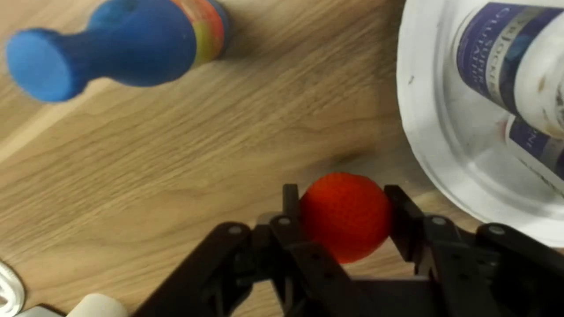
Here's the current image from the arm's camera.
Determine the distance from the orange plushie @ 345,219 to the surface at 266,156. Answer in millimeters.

Around 78 millimeters.

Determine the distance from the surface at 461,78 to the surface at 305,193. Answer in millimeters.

Around 92 millimeters.

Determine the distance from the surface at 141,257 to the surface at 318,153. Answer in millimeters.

Around 174 millimeters.

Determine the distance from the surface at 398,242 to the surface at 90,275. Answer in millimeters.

Around 268 millimeters.

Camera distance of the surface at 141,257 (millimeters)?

Depth: 263 millimeters.

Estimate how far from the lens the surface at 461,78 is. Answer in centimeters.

Roughly 15.3 centimeters.

